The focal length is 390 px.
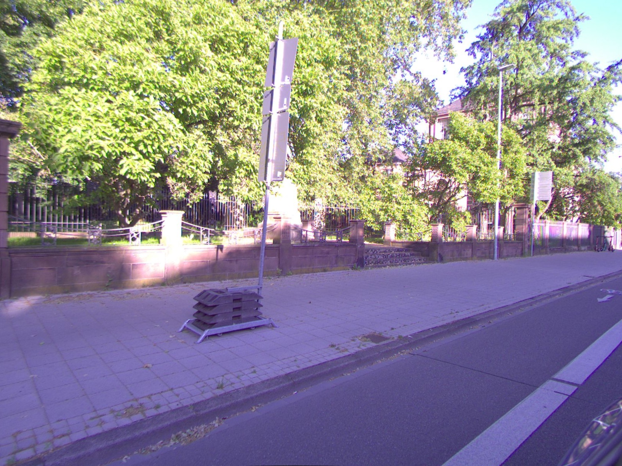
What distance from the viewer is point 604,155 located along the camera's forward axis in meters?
30.4

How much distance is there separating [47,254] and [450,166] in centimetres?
1636

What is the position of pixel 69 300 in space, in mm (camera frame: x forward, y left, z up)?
(6005, 3854, -1035)

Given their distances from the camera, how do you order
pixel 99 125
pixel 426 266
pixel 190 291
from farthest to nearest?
pixel 426 266 → pixel 190 291 → pixel 99 125

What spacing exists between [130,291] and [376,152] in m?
31.6

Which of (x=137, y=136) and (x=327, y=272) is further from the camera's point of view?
(x=327, y=272)

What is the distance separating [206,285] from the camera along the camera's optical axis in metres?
7.78

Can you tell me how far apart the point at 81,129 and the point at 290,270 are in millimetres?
5871

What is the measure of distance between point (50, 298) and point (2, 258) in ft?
3.02

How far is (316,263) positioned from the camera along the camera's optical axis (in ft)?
35.1

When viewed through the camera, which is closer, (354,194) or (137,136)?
(137,136)

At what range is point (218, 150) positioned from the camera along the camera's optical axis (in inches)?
456

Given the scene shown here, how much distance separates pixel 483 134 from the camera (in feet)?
60.5

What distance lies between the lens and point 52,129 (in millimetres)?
5962

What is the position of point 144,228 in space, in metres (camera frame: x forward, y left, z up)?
(7.53, 3.30, 0.07)

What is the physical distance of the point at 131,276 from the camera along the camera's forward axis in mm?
7315

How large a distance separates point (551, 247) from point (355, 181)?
69.4 feet

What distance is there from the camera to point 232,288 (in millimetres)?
7622

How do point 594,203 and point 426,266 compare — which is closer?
point 426,266

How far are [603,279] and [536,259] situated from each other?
5.10 meters

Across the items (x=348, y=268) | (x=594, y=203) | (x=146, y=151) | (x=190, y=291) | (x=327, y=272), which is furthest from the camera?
(x=594, y=203)

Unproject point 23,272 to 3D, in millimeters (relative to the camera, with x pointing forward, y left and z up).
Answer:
(6113, 4698, -628)

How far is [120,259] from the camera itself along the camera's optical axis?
23.5 feet
